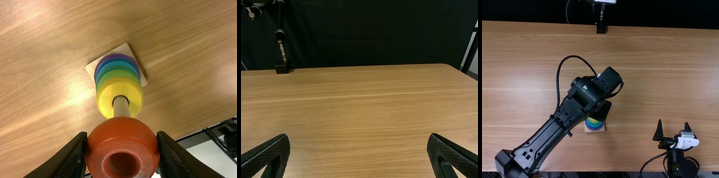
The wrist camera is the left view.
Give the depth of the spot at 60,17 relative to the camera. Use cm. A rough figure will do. Roughly 24 centimetres from the viewpoint.
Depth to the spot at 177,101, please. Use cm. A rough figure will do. 30 centimetres or so.
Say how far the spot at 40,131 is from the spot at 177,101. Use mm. approx 297 millimetres
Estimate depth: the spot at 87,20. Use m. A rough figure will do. Looks like 0.25 metres.
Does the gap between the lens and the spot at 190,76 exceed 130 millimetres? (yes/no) yes
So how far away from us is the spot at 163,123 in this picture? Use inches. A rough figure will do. I'd estimate 12 inches.
